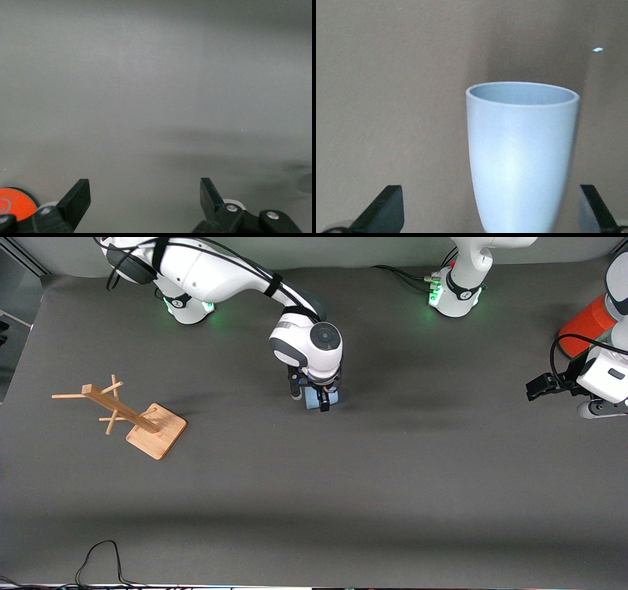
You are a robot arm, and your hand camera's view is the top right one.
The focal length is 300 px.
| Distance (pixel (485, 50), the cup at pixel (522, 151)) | 10 cm |
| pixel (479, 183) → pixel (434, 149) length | 7 cm |
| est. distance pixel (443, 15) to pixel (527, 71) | 8 cm |
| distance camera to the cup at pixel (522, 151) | 19 cm |
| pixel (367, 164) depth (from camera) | 27 cm |
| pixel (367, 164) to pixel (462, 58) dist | 12 cm |
